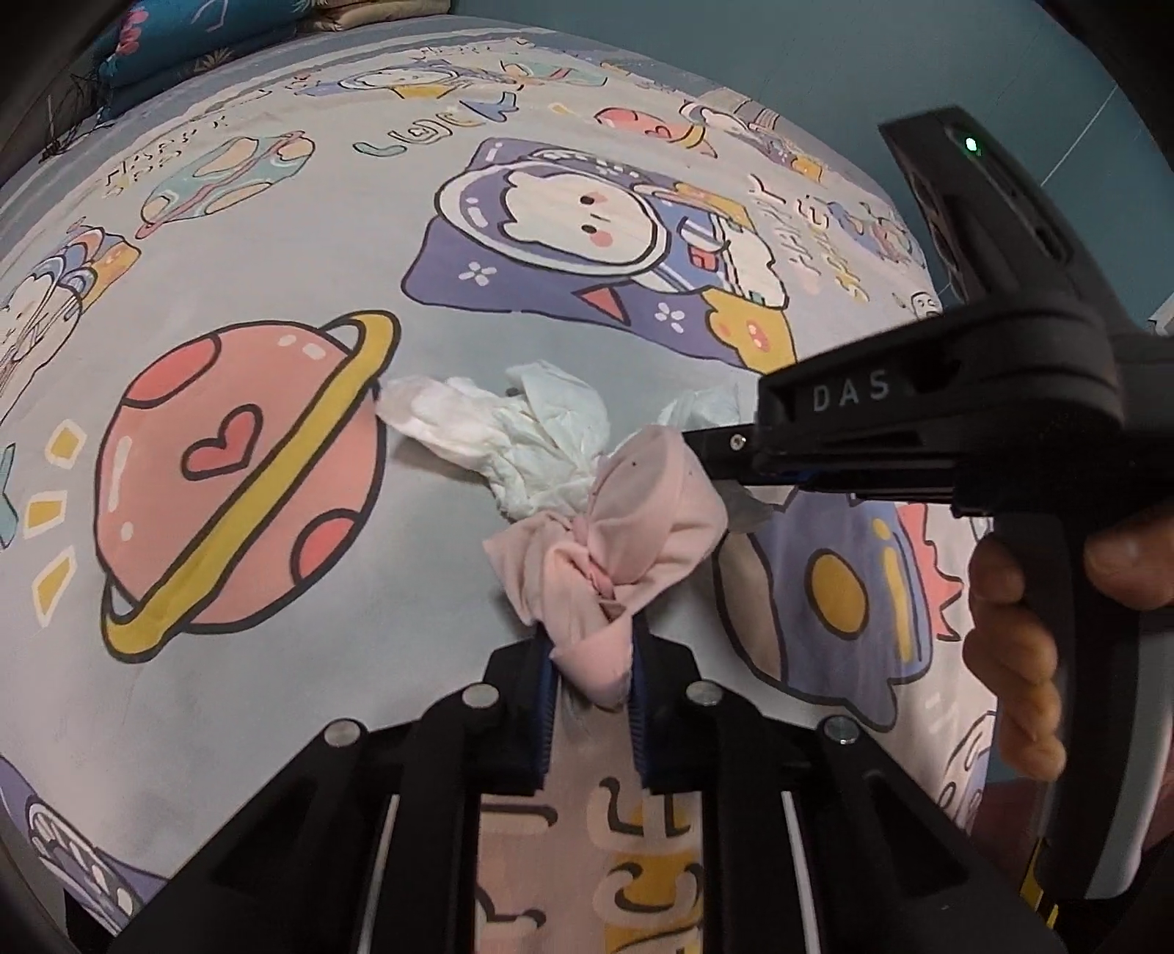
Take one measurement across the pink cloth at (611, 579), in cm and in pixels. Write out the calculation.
True size ≈ 5.8 cm
Edges: (545, 627), (722, 501)
Apparent size = √((722 - 545)² + (627 - 501)²) = 217 px
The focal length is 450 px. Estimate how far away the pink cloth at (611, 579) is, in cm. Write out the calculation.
Distance from the camera = focal length · true size / apparent size = 450 · 5.8 / 217 = 12.0 cm
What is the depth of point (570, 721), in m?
0.137
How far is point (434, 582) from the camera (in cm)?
14.5
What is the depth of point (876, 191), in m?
0.796
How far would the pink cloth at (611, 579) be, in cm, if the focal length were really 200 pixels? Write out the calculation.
Distance from the camera = focal length · true size / apparent size = 200 · 5.8 / 217 = 5.3 cm
